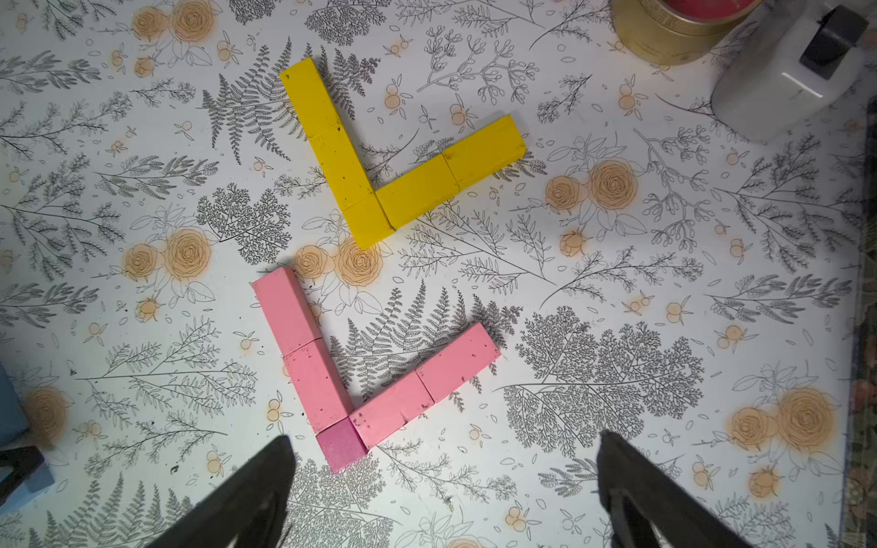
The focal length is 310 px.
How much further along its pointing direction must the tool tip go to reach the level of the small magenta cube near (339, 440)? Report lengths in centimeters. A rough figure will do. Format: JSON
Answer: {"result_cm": 9}
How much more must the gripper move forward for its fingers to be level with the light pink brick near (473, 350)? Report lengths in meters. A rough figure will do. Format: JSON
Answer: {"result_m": 0.12}
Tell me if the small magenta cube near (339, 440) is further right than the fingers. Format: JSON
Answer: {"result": false}
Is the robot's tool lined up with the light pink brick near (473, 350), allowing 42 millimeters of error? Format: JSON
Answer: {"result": false}
